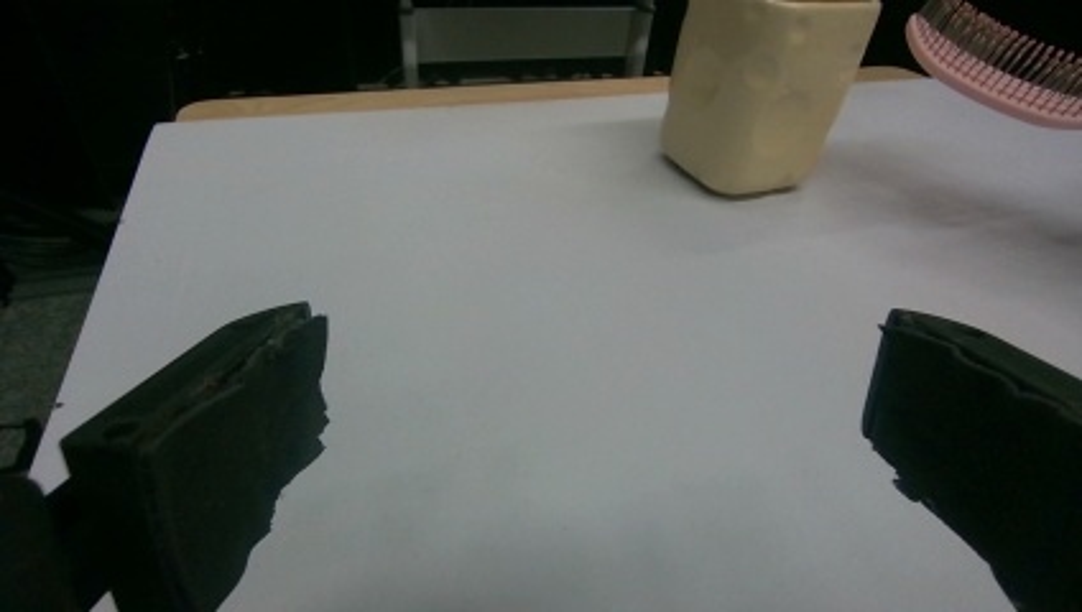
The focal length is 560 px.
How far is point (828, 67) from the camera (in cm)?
29.9
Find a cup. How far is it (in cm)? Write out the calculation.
Position in the image: (764, 87)
Edge pixels: (669, 98), (843, 98)
Span in the image = 843 - 669 = 174 px
True span ~ 9.9 cm
Depth = focal length * true span / span in the image = 560 * 9.9 / 174 = 31.9 cm
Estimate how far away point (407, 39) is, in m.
1.575
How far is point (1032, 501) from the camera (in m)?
0.064
